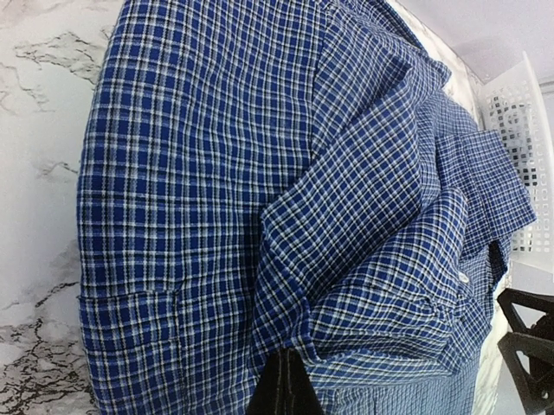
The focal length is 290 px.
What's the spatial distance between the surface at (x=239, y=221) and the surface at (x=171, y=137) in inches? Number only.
1.8

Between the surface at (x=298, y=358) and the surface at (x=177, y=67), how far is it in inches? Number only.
4.6

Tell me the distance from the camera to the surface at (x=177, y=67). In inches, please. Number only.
4.1

